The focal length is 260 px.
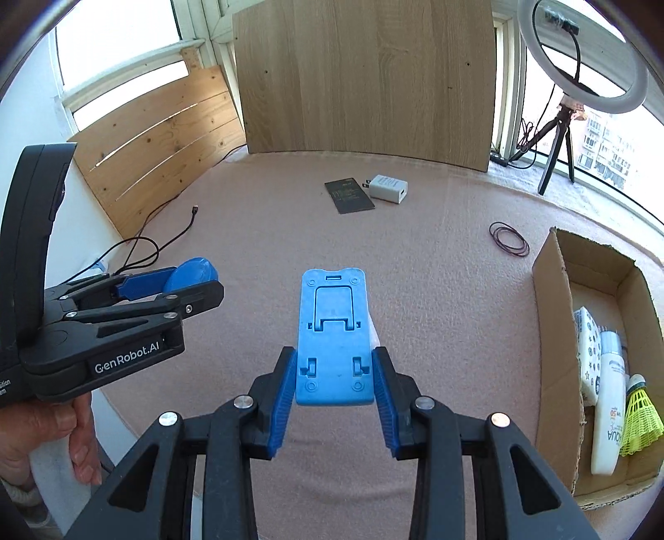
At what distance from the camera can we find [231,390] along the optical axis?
8.08 inches

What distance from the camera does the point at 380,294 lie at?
24.9cm

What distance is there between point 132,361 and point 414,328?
0.211m

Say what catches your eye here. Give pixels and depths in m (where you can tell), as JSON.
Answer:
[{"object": "yellow shuttlecock", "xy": [641, 416]}, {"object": "open cardboard box", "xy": [556, 316]}, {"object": "sunscreen bottle", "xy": [608, 399]}, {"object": "flat blue phone stand", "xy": [332, 328], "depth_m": 0.127}]

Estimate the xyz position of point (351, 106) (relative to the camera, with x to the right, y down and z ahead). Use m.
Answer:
(0.036, -0.354, 0.407)

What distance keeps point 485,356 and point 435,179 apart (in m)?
0.304

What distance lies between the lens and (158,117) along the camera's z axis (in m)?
0.373

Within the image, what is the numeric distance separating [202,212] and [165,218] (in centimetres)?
10.8

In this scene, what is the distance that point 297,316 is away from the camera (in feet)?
0.807

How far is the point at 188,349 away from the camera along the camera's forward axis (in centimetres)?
23.7

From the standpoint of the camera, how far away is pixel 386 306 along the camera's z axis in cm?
23.9

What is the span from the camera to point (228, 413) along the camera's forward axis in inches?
2.67

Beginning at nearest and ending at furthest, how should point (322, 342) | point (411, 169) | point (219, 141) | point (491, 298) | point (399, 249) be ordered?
point (322, 342), point (491, 298), point (399, 249), point (411, 169), point (219, 141)

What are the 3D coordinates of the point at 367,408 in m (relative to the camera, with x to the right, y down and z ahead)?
(0.026, 0.094, 0.183)

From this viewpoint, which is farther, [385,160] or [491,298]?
[385,160]

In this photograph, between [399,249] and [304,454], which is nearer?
[304,454]

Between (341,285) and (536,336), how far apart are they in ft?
0.677

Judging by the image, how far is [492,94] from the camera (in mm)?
280
